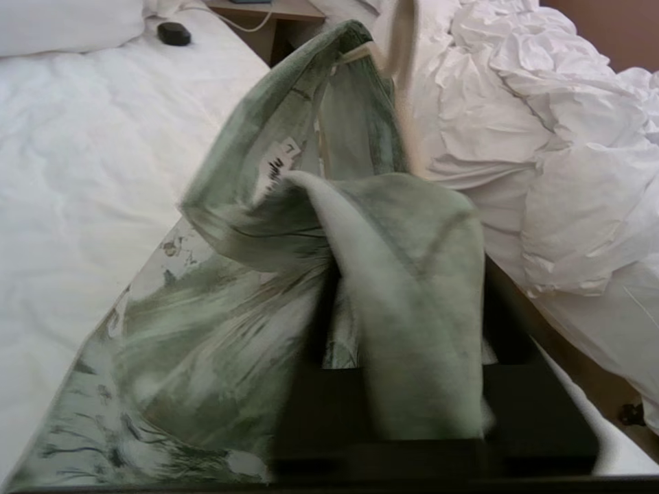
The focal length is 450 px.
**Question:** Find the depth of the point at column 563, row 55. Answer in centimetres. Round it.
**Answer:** 116cm

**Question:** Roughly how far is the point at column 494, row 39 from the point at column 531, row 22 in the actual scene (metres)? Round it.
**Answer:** 0.26m

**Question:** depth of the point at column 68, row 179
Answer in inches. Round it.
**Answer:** 22in

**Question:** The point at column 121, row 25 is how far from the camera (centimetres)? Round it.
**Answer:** 78cm

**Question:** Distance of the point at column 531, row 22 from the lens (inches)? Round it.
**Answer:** 52in

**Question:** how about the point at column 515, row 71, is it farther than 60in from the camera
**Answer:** no

